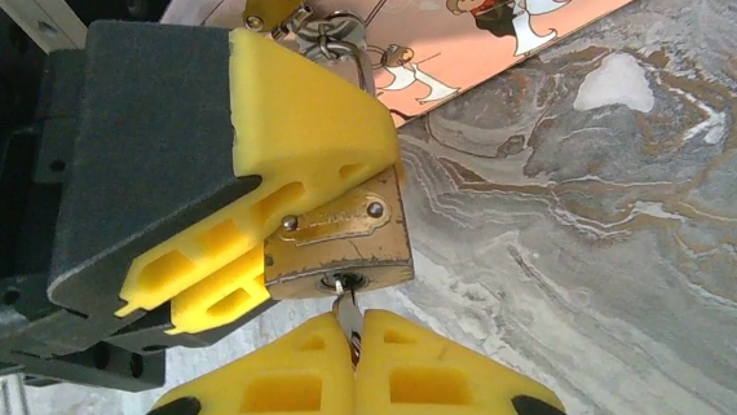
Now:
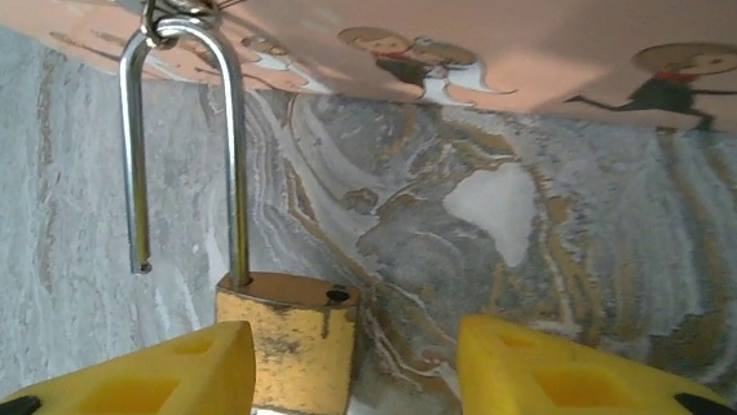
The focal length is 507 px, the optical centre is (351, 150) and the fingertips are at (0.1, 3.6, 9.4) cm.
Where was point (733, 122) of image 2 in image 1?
out of view
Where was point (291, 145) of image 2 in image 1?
[440, 147]
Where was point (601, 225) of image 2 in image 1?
[696, 47]
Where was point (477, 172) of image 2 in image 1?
[588, 75]
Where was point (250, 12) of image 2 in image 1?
[387, 15]
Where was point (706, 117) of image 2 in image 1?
out of view
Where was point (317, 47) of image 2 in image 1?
[434, 31]
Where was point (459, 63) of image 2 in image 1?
out of view
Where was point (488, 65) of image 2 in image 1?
out of view
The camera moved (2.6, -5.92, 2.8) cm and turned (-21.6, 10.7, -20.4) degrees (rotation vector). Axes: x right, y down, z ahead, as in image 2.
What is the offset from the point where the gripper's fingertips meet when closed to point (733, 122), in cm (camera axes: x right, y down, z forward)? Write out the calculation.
In image 1: out of view, so can't triangulate
Estimated depth ≈ 8.3 cm
Right of the camera = (x − centre x) × depth / focal length = (733 − 351) × 8.3 / 507 = 6.3 cm
Down from the camera = (y − centre y) × depth / focal length = (122 − 150) × 8.3 / 507 = -0.5 cm
Offset = (right, down, depth) − fingertips = (6.3, -0.5, 8.3) − (0.1, 3.6, 9.4) = (6.2, -4.1, -1.1) cm
Is that point where the fingertips would close? no
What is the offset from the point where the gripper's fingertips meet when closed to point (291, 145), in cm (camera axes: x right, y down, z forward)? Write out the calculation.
In image 1: (440, 147)
Lens distortion: small
With the camera's turn undone = (440, 147) rotated by (21.6, -10.7, 20.4) degrees = (379, -32)
Disparity in y = -32 − 145 = -177 px
Pixels from centre = -32 − 150 = -182 px
Depth = (focal length × move down − pixels from centre × move ahead) / disparity = (507 × (-5.92) − (-182) × 2.8) / (-177) = (-3001.44 − (-509.6)) / (-177) = -2491.84 / (-177) = 14.1 cm
Right of the camera = (x − centre x) × depth / focal length = (291 − 351) × 14.1 / 507 = -1.7 cm
Down from the camera = (y − centre y) × depth / focal length = (145 − 150) × 14.1 / 507 = -0.1 cm
Offset = (right, down, depth) − fingertips = (-1.7, -0.1, 14.1) − (0.1, 3.6, 9.4) = (-1.8, -3.7, 4.7) cm
Is that point where the fingertips would close? no
